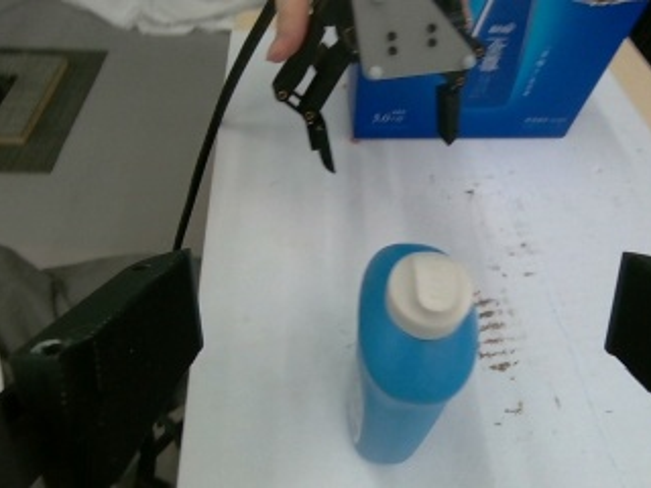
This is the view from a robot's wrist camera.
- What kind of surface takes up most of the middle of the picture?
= A scuffed white tabletop
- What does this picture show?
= A blue bottle with a white cap stands on a white table between dark gripper jaws, with another mechanical gripper, part of a hand and a blue box at the top.
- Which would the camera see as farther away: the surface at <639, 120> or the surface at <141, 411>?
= surface at <639, 120>
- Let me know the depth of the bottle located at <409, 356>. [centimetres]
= 17.0
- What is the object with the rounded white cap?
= A blue plastic bottle
